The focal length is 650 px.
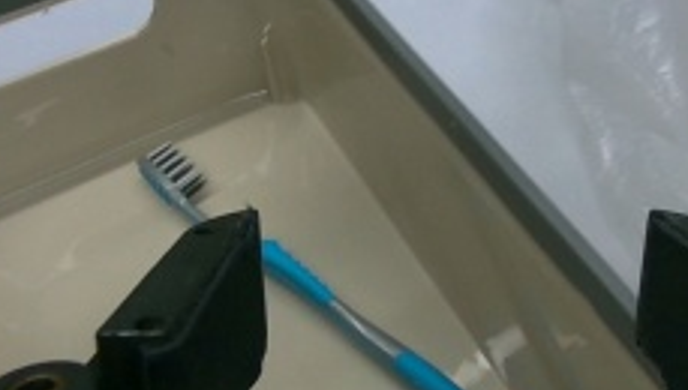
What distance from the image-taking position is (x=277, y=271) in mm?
240

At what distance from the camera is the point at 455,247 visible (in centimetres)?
20.9

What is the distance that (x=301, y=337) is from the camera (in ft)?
0.77

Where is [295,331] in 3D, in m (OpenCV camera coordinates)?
(-0.017, 0.049, 0.236)

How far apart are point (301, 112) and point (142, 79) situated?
68 millimetres

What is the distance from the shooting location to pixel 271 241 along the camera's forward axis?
0.801 ft

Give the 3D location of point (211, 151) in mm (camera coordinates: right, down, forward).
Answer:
(-57, -19, 290)

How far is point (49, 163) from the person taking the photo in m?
0.28

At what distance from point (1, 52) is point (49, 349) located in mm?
174

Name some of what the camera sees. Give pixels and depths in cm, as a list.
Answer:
- toothbrush (340,313): 22.8 cm

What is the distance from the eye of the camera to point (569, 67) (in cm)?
30.2

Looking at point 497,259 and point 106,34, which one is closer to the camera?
point 497,259

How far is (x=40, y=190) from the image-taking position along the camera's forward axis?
286mm

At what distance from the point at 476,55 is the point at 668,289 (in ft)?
0.79

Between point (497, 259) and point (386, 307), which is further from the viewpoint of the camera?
point (386, 307)

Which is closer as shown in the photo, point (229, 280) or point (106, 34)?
point (229, 280)

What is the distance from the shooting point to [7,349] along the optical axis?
249mm
